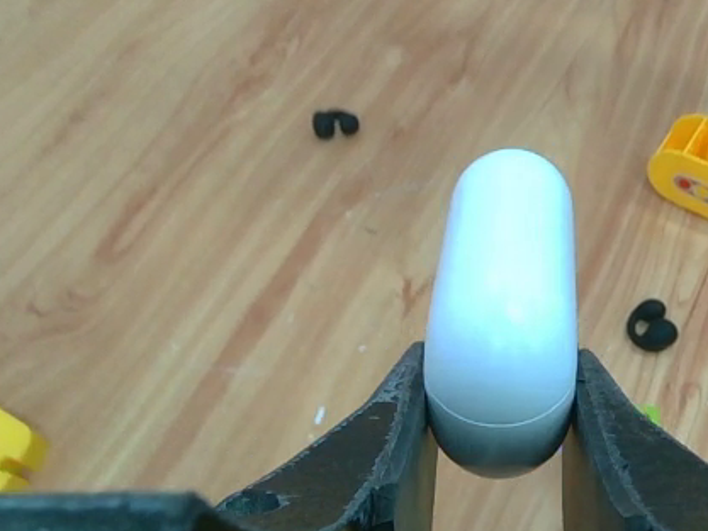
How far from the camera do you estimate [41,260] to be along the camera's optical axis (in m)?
0.42

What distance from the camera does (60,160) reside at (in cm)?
46.2

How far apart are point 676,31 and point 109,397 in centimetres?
39.7

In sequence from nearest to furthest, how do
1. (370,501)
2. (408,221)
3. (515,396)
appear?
(370,501) → (515,396) → (408,221)

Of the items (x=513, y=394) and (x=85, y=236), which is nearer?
(x=513, y=394)

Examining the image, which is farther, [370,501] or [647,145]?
[647,145]

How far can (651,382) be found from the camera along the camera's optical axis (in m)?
0.33

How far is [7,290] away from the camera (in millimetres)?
416

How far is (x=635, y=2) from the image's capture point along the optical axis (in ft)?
1.55

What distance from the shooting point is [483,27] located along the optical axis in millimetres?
478

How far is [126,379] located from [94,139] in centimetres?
16.2

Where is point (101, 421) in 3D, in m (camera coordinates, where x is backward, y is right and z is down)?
(-0.366, -0.113, 0.072)

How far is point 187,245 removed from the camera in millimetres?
415

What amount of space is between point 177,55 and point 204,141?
0.263 feet

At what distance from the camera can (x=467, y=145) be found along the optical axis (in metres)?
0.42

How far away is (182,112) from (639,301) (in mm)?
291

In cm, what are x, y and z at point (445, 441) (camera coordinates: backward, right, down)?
(-11.0, 1.4, 2.7)

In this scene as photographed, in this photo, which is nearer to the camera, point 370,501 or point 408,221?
point 370,501

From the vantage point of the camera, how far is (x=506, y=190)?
0.13m

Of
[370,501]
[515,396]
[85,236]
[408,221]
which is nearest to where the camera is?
[370,501]

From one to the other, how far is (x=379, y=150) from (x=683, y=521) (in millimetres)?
380

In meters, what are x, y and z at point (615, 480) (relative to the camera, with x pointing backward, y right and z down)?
(-0.079, 0.030, 0.025)

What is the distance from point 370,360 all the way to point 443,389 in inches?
9.87
